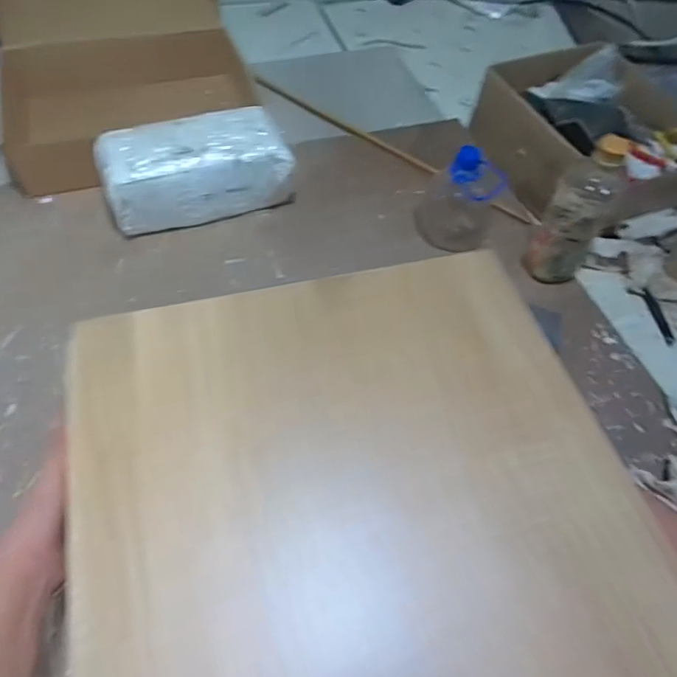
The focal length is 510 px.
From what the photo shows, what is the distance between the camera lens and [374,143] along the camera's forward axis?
83.6cm

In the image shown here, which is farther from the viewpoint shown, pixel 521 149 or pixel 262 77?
pixel 262 77

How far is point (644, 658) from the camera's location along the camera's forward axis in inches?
12.47

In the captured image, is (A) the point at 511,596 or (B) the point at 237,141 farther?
(B) the point at 237,141

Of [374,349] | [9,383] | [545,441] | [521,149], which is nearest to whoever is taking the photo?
[545,441]

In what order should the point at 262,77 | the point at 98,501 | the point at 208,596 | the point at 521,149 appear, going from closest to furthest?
the point at 208,596 → the point at 98,501 → the point at 521,149 → the point at 262,77

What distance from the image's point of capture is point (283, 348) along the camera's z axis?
1.481 ft

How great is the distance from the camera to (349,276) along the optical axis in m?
0.485

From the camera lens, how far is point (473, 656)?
1.034 feet

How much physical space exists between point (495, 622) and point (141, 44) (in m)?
0.939

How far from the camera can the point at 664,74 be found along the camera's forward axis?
1.067 m

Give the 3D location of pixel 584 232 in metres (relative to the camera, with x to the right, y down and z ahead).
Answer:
(0.300, -0.129, 0.618)

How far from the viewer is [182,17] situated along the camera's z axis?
87.4cm

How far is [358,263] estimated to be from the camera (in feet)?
2.559

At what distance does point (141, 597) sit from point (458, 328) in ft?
1.051

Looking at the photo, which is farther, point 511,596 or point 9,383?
point 9,383

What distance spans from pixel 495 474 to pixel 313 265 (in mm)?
502

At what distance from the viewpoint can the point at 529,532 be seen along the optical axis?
0.361 m

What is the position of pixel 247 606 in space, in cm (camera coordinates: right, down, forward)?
(-5.7, 16.9, 31.9)

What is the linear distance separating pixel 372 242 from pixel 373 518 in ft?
1.662

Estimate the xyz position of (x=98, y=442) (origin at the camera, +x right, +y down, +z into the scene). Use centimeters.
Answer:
(-18.0, 7.8, 37.9)

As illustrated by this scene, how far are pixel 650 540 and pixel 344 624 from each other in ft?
0.734

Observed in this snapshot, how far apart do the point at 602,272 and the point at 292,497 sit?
61.4cm
